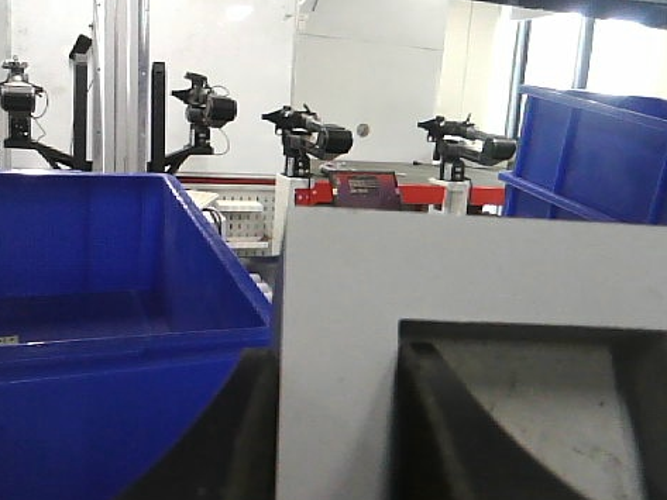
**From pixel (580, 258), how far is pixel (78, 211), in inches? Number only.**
33.1

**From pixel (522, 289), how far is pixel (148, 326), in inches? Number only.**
29.3

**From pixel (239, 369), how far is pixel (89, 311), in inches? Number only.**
31.0

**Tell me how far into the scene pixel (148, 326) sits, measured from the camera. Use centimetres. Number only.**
81.2

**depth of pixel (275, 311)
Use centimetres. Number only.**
11.3

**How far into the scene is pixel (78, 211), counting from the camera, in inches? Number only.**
34.4

